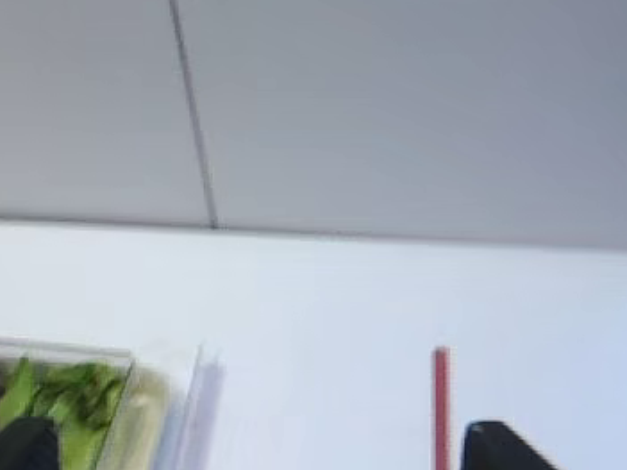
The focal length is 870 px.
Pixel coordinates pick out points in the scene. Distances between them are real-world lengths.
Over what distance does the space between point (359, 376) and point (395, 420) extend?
4.6cm

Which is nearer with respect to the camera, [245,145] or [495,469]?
[495,469]

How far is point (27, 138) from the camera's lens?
2.316ft

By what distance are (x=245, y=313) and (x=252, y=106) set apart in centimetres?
16.4

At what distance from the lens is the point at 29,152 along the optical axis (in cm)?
71.8

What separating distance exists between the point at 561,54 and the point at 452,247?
7.81 inches

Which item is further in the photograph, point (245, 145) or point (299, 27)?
point (245, 145)

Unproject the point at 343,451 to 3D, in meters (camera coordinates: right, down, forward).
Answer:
(0.021, 0.149, 0.603)

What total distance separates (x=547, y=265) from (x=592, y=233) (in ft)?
0.141

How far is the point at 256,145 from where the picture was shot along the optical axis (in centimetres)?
68.6

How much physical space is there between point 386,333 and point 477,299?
0.081m

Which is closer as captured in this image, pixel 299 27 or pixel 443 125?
pixel 299 27

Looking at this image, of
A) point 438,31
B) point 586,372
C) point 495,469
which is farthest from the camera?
point 586,372

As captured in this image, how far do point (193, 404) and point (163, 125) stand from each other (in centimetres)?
21.7

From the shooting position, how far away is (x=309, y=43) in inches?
24.09

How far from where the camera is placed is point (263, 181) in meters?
0.715

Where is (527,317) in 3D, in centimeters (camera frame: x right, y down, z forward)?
(16.5, 6.4, 68.4)

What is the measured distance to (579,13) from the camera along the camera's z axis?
57.7 centimetres

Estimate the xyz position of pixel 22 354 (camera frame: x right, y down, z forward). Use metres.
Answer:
(-0.214, 0.088, 0.631)

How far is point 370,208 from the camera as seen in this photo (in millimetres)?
725

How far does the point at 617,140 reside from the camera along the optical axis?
0.649m

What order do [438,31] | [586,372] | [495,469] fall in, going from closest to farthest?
1. [495,469]
2. [438,31]
3. [586,372]

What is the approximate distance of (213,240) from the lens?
2.473ft
